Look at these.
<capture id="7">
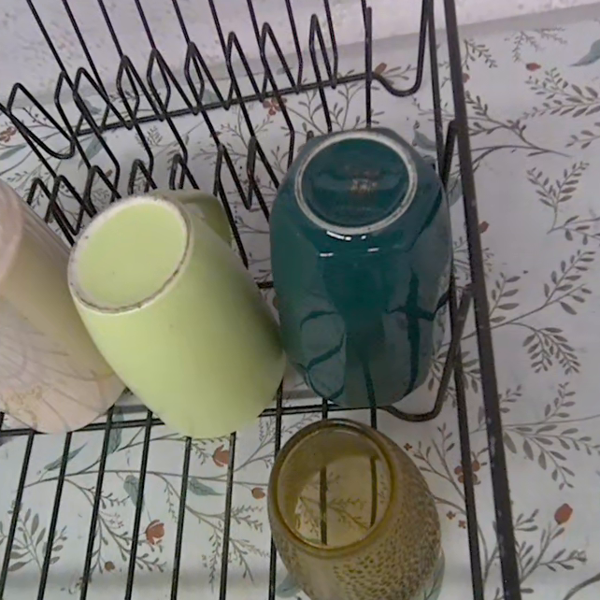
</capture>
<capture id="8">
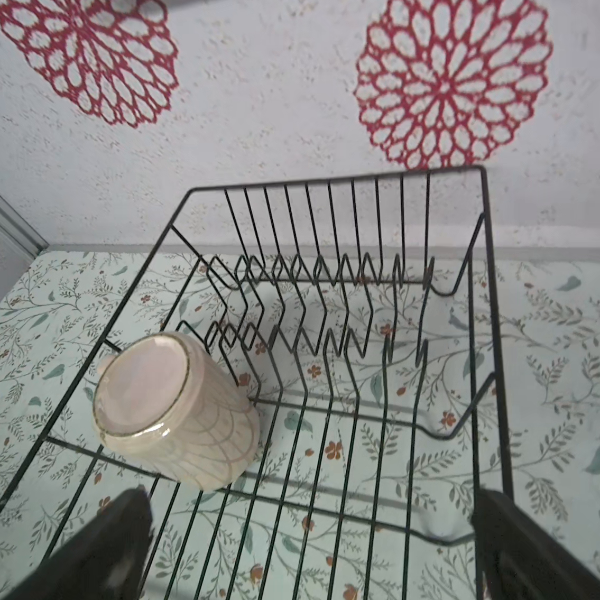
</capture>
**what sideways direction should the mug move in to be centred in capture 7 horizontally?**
right

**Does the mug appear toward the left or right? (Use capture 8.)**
left

